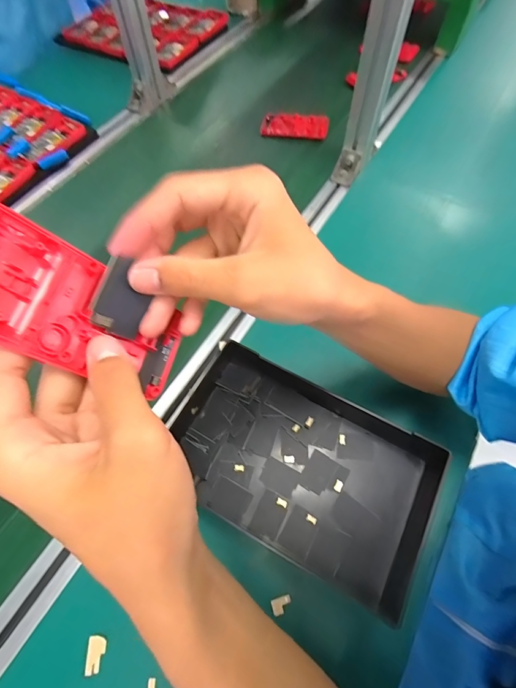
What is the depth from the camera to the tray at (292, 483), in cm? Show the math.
Edges: (187, 400), (421, 545)
Real size across the line of sight ≈ 29.2 cm
Apparent size = sqrt((421 - 187)^2 + (545 - 400)^2) = 275 px
Focal length ≈ 360 px
Depth = focal length * real size / apparent size = 360 * 29.2 / 275 = 38.2 cm
